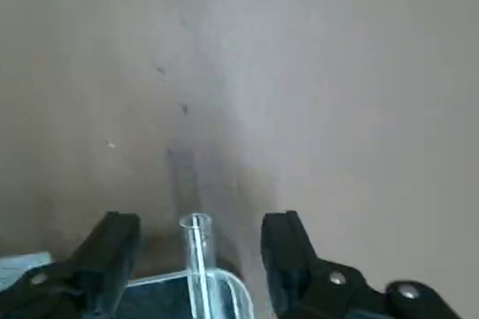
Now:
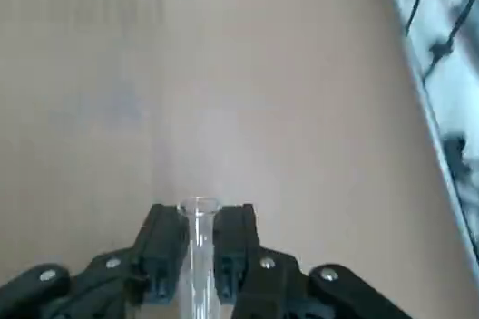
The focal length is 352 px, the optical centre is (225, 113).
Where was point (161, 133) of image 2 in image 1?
out of view
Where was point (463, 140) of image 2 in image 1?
out of view
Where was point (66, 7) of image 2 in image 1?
out of view
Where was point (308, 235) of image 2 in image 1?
[412, 50]
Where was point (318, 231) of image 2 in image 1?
[425, 46]
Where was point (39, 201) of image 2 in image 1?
[81, 16]
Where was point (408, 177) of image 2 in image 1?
out of view
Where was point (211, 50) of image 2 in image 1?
out of view
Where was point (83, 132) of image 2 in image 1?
out of view
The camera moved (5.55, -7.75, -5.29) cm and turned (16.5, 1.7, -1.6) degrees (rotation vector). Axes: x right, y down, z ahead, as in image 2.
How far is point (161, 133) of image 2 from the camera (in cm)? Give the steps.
In image 1: out of view, so can't triangulate
Depth: about 33.6 cm
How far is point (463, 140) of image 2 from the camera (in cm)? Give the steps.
In image 1: out of view, so can't triangulate
Depth: about 34.8 cm
